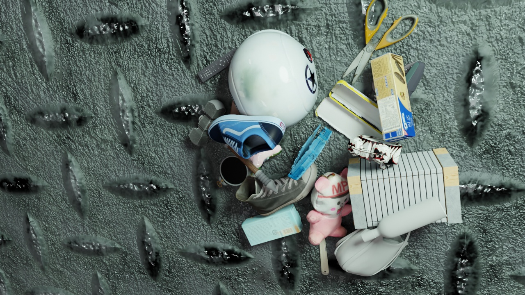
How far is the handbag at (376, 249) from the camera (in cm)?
103.8
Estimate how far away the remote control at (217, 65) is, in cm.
105.8
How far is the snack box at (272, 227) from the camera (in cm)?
114.7
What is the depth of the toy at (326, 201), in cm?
104.9
